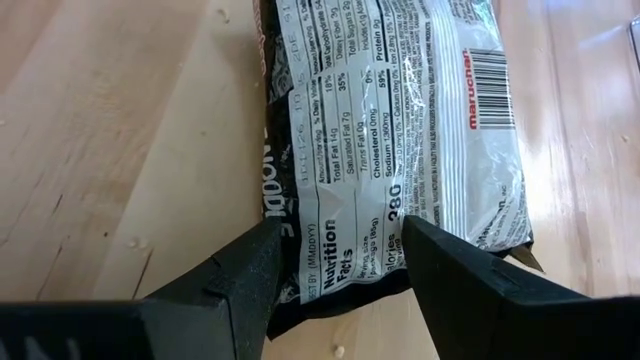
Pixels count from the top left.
(1) How distant is point [242, 243] from point [418, 275]? [inches]
Solution: It's about 2 inches.
(2) Give me the depth of point [30, 244]. [inches]
Solution: 3 inches or so.
(3) Can you tell how far point [418, 275] is from the camera? [inches]
Solution: Point [418, 275] sits about 4 inches away.
(4) Where along the depth axis is point [339, 286], counting from the camera? [inches]
Solution: Looks like 4 inches.
